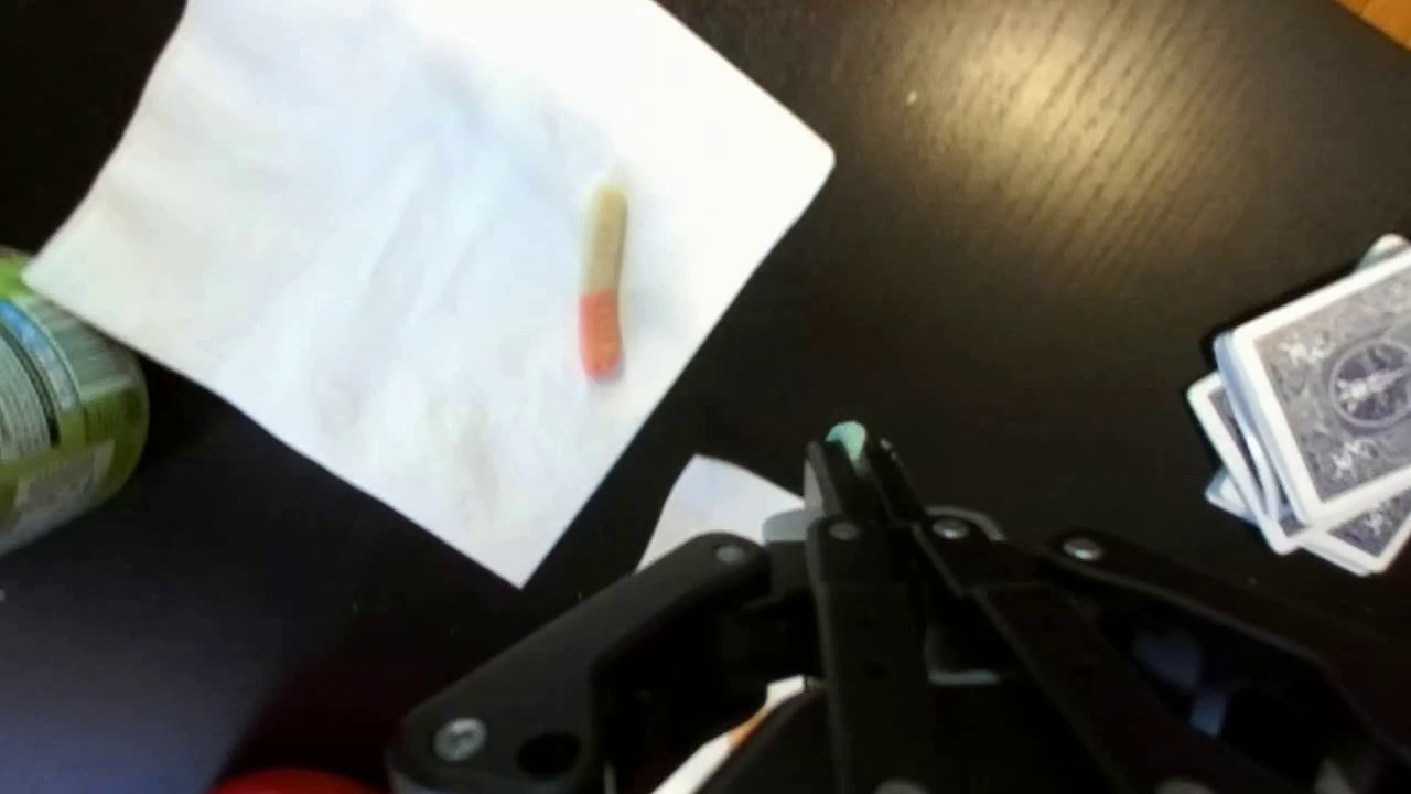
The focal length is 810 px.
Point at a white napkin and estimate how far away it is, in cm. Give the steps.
Position in the image: (315, 244)
Edges: (172, 40), (688, 357)
Size in the image = sqrt((688 - 172)^2 + (357 - 40)^2) = 606 px
Physical size: about 16.9 cm
Depth = focal length * physical size / size in the image = 810 * 16.9 / 606 = 22.6 cm
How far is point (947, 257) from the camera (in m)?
0.24
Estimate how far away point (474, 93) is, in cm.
22.7
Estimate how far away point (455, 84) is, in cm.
22.6
